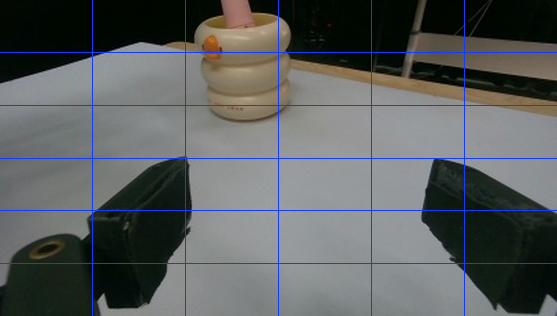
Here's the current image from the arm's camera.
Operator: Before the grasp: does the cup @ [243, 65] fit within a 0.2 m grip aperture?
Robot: yes
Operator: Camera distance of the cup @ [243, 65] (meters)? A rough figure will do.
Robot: approx. 0.29 m
